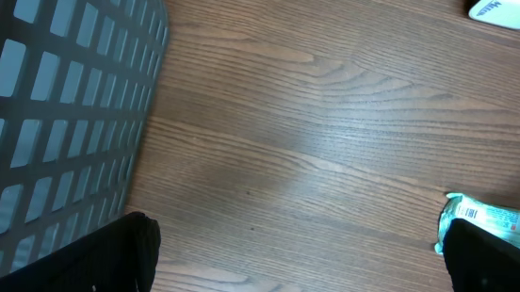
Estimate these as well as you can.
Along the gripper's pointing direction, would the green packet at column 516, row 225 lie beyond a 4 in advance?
yes
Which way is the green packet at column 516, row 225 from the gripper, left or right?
right
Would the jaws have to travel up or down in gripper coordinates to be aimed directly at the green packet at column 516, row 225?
down
